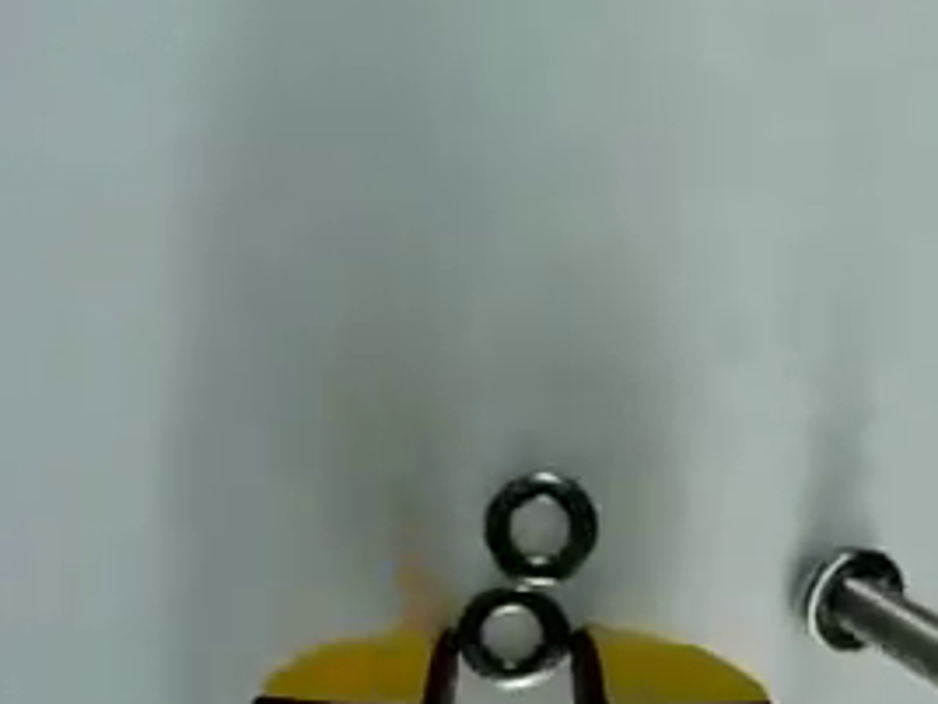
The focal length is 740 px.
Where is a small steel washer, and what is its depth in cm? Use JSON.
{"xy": [530, 569], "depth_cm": 12.0}
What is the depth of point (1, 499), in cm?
12.6
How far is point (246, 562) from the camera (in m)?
0.124
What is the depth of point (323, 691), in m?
0.081
